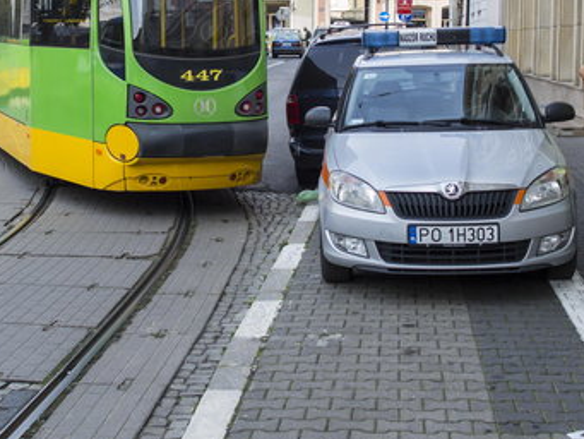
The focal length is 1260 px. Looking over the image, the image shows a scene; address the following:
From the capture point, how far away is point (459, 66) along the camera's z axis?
9612 mm

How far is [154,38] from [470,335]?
196 inches

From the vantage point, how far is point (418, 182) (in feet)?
26.2

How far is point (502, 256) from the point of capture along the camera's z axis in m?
8.02

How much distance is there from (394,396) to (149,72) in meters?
5.72

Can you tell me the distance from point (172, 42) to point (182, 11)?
12.0 inches

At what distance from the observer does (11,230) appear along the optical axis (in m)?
10.7

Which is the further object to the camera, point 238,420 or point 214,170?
point 214,170

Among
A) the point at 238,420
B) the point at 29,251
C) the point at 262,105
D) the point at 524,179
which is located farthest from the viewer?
the point at 262,105

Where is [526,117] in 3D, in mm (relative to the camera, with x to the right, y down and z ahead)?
(1646, -725, 9095)

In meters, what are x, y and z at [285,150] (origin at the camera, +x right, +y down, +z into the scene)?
(-0.10, -1.00, 18.12)

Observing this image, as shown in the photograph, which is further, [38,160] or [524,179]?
[38,160]

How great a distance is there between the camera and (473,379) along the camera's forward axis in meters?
6.23

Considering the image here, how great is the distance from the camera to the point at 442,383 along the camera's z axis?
617 centimetres

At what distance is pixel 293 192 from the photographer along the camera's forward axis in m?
13.5

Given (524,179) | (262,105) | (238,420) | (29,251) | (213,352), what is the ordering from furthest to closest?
(262,105) → (29,251) → (524,179) → (213,352) → (238,420)

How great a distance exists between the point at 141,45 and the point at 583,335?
5285 mm

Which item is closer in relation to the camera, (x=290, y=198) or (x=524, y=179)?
(x=524, y=179)

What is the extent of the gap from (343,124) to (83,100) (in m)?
3.12

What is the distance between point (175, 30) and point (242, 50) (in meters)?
0.71

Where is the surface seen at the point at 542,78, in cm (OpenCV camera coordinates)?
(539, -308, 2792)

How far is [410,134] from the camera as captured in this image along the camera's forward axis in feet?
28.6

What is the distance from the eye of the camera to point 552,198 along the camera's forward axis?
8.14 metres
